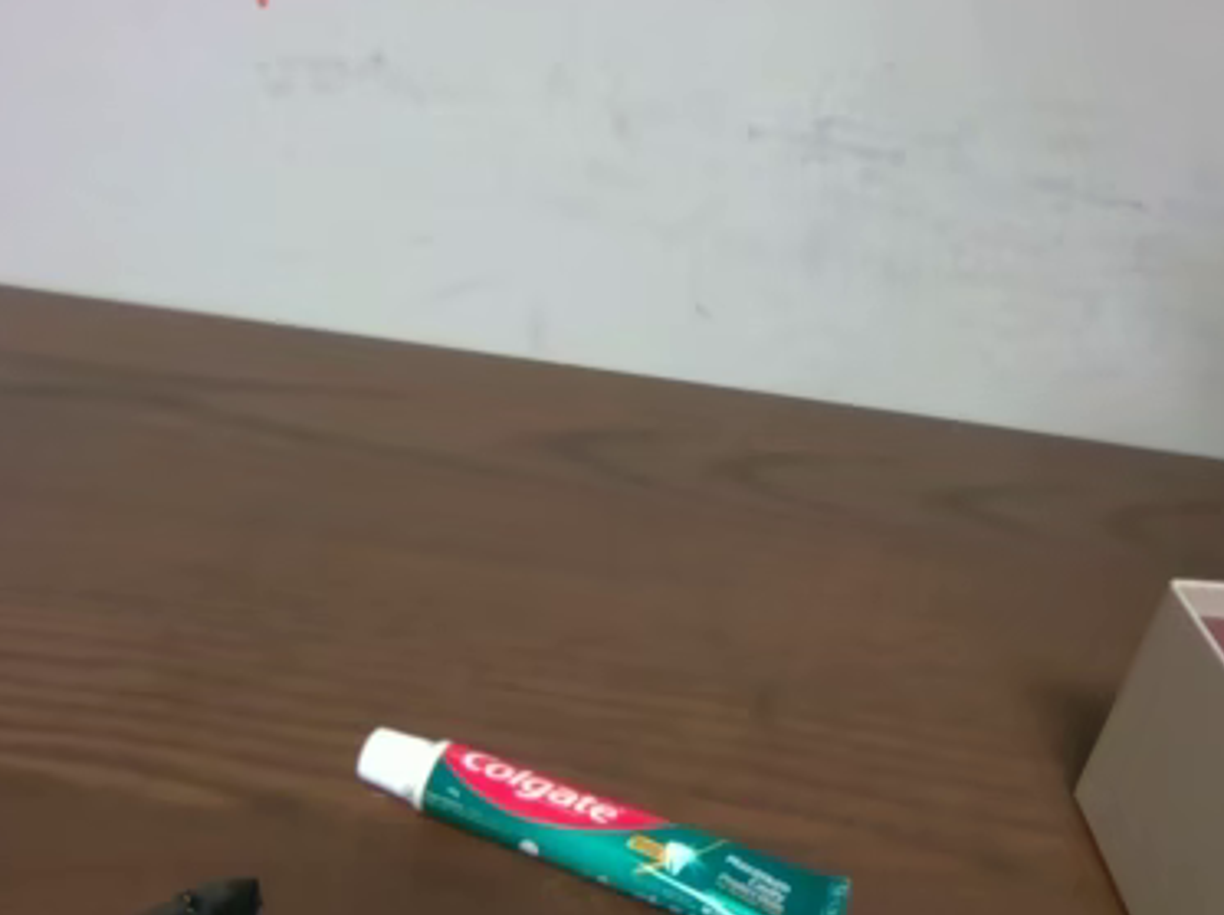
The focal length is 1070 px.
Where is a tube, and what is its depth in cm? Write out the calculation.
Position in the image: (671, 864)
Edges: (588, 878), (615, 800)
Apparent span = √((615 - 588)² + (878 - 800)²) = 83 px
True span ≈ 2.2 cm
Distance = focal length × true span / apparent span = 1070 × 2.2 / 83 = 28.4 cm
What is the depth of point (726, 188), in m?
0.551
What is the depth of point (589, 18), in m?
0.503
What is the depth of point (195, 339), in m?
0.548
